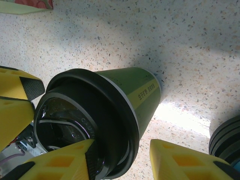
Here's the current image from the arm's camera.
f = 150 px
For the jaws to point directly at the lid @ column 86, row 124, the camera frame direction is up.
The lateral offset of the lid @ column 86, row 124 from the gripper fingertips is 2 cm to the left.
